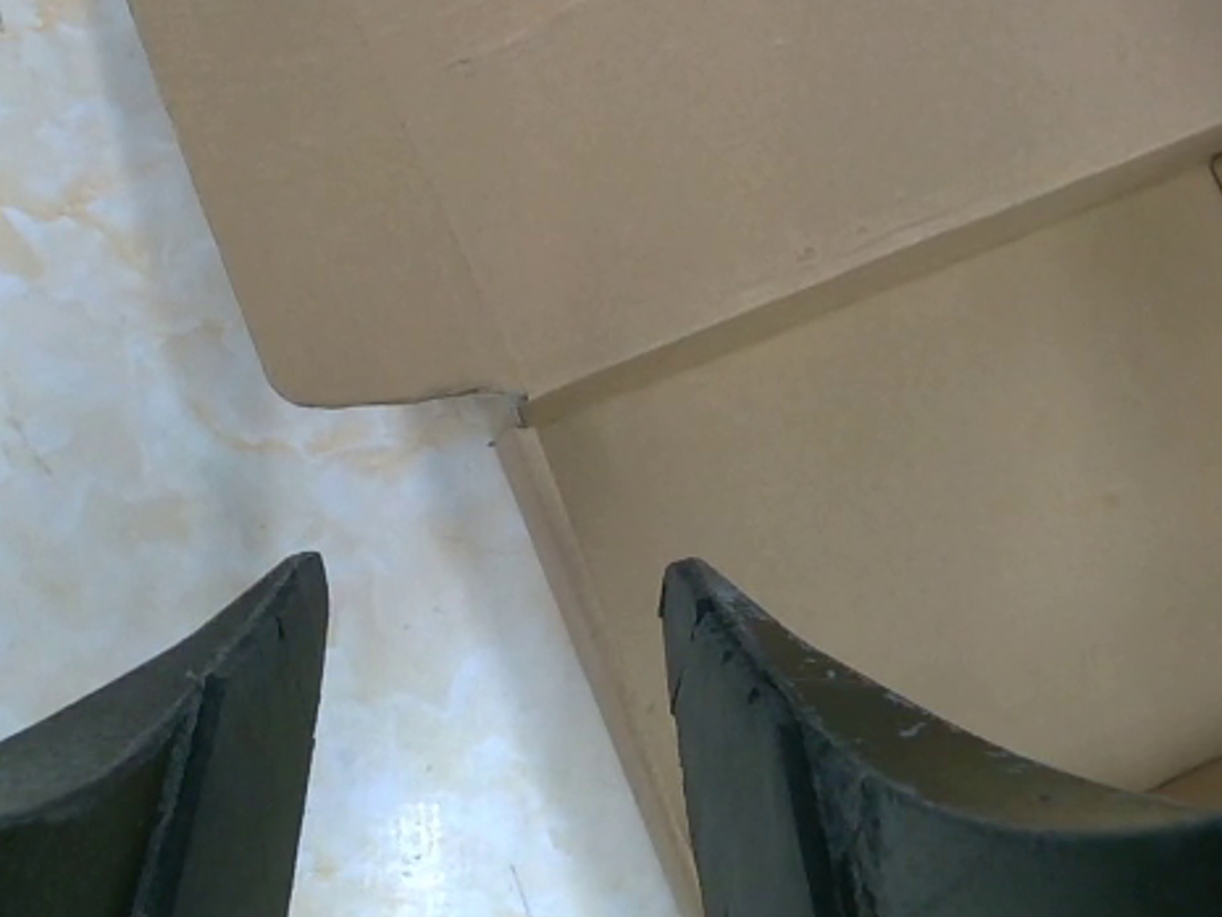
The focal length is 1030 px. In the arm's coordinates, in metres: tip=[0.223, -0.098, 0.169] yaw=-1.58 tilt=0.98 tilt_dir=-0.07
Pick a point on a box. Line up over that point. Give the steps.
Box: pixel (776, 151)
Going straight down, the gripper lands at: (458, 576)
Gap right in the image ~ 0.080 m
Gap up in the image ~ 0.111 m
Image right, in the arm's axes = (cos(yaw), sin(yaw)) = (cos(-1.58), sin(-1.58)) = (-0.009, -1.000)
Image up, in the arm's axes = (-sin(yaw), cos(yaw)) = (1.000, -0.009)
Move = gap right * image right + gap up * image up = 0.080 * (-0.009, -1.000) + 0.111 * (1.000, -0.009) = (0.110, -0.081) m
Goal = tip + move = (0.223, -0.098) + (0.110, -0.081) = (0.333, -0.179) m
Distance to move = sqrt(0.110**2 + (-0.081)**2) = 0.137 m
Lined up before moving (within 0.02 m)? 0.137 >= 0.02, so no
